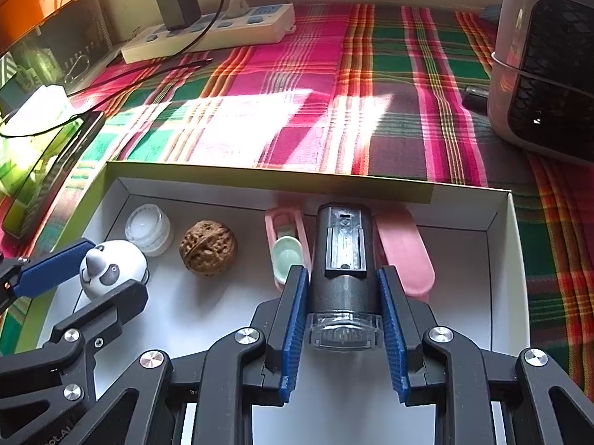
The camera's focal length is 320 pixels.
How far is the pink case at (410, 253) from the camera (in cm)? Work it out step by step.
Real size ≈ 1.8 cm
Opposite edges: (387, 263), (426, 248)
Size in the image = √((426 - 387)² + (263 - 248)²) = 42 px
Depth = focal length · real size / size in the image = 320 · 1.8 / 42 = 13.7 cm
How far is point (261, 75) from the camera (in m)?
0.27
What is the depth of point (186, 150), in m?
0.22
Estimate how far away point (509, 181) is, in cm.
18.2
